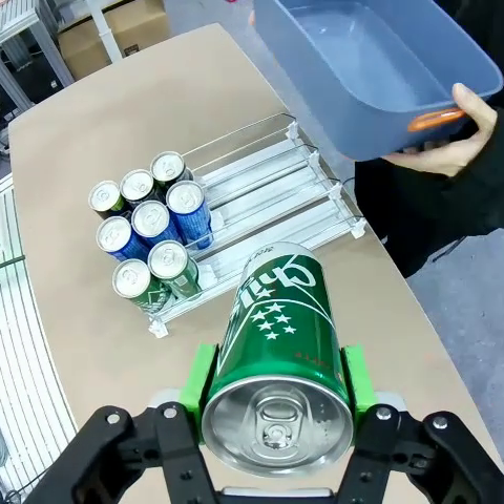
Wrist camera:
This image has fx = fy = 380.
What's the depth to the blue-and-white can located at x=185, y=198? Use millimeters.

501 mm

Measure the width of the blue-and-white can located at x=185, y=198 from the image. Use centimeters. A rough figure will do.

5 cm

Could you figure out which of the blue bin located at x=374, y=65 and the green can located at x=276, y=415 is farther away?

the blue bin

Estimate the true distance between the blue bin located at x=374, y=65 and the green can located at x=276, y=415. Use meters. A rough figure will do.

0.47 m

